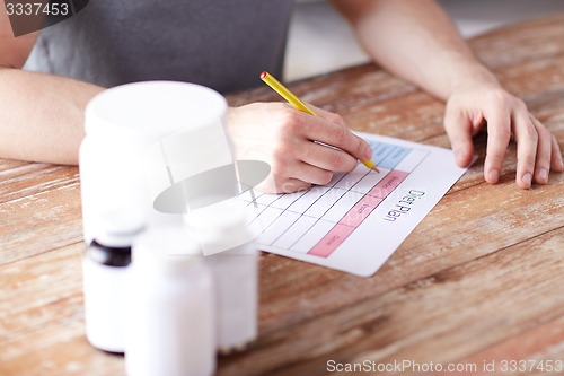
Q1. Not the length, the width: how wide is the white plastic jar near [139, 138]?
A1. 11.3 cm.

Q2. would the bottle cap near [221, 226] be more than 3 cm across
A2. Yes.

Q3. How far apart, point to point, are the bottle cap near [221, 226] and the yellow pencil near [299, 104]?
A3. 32.7 cm.

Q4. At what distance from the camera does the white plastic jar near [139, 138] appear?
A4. 91.4 cm.

